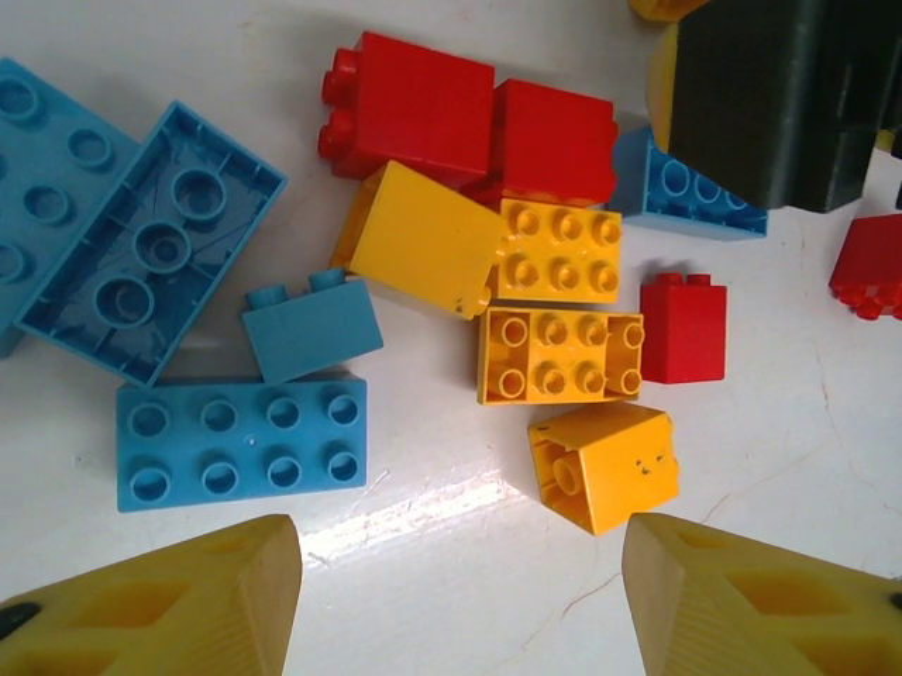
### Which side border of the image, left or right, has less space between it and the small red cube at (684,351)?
Right

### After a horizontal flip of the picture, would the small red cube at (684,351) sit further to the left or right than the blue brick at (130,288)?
Left

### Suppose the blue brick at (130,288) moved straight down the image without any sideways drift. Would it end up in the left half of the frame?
Yes

